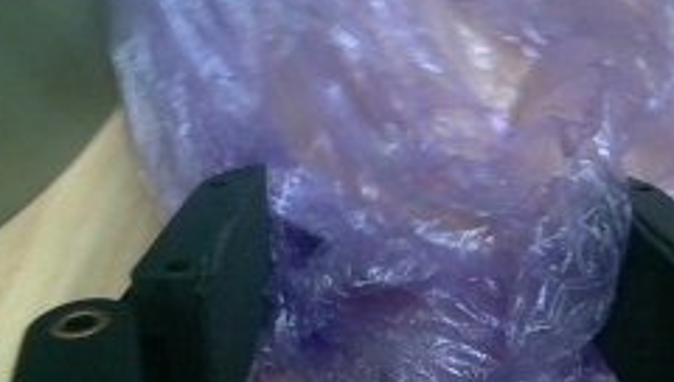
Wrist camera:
Seen from the camera, the bag at (453, 82) lies at a depth of 0.120 m.
The segment joining the bag at (453, 82) and the spot at (518, 82) has a length of 0.013 m.
The range from the camera to the spot at (307, 301) is 0.097 m.
The camera sees the spot at (192, 23) at a depth of 0.131 m.
The distance separating the spot at (192, 23) and the spot at (51, 220) is roughly 0.049 m.
Along the camera's viewing axis, the spot at (51, 220) is 0.120 m out.
